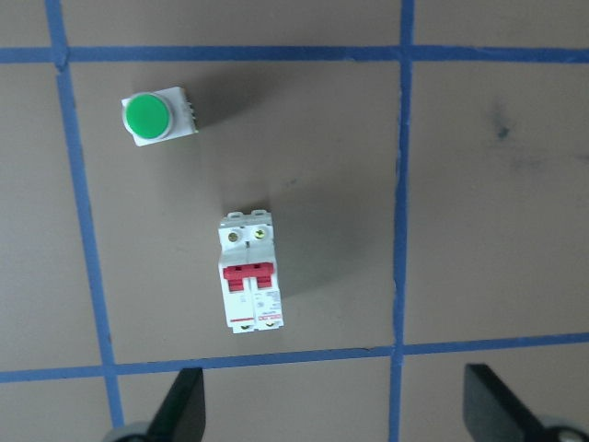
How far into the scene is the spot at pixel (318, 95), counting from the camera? Around 309 millimetres.
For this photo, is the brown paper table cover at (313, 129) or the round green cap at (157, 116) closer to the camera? The round green cap is closest.
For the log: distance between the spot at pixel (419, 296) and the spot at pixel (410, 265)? ~29 millimetres
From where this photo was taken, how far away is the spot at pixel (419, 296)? Close to 355 millimetres.
